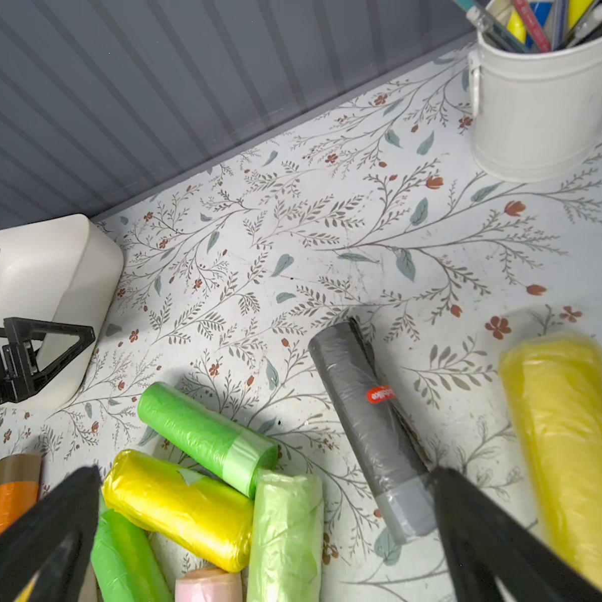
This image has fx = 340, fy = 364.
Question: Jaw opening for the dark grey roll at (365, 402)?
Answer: 41 mm

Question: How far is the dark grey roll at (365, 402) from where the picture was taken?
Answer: 250 mm

